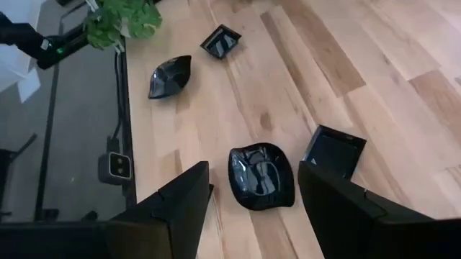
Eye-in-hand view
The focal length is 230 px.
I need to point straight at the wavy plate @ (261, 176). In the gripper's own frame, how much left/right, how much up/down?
0.9 in to the right and 4.4 in down.

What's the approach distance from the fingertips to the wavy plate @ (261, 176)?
About 6.8 in.

